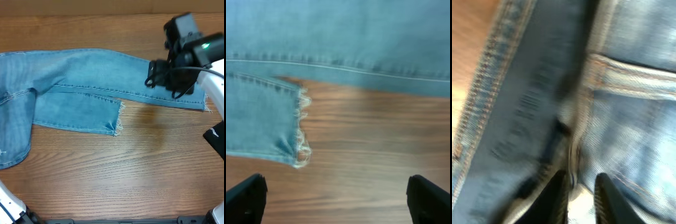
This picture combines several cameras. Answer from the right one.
Q1. Tell me how to nudge the arm so it's aiming right at the waistband seen at (536, 88). Give it in cm. Return JSON. Count left and down as positive.
A1. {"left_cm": 2.1, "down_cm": -3.4}

Q2. What's the forward offset of the waistband seen at (536, 88) from the fingertips along the tool axis? Give it in cm. Return JSON.
A2. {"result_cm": 2.2}

